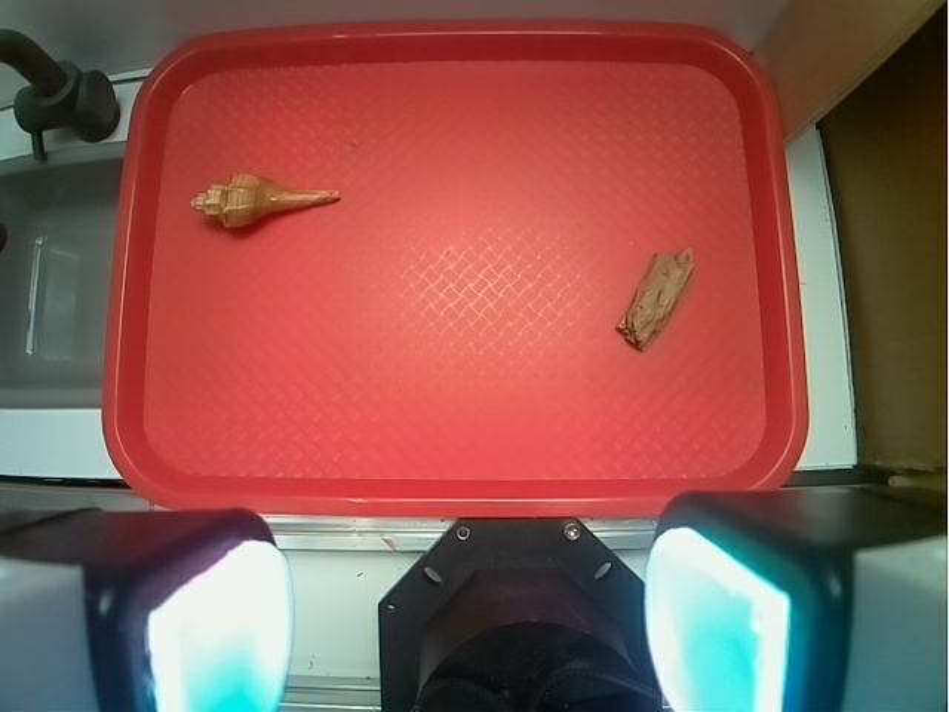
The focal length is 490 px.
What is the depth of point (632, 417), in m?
0.286
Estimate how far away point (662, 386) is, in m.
0.288
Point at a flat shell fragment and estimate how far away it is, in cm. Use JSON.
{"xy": [656, 297], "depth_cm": 28.7}
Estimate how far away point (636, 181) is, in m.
0.301
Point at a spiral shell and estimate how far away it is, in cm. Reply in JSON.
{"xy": [255, 199], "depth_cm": 29.0}
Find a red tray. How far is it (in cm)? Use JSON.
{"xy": [445, 499], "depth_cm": 27.6}
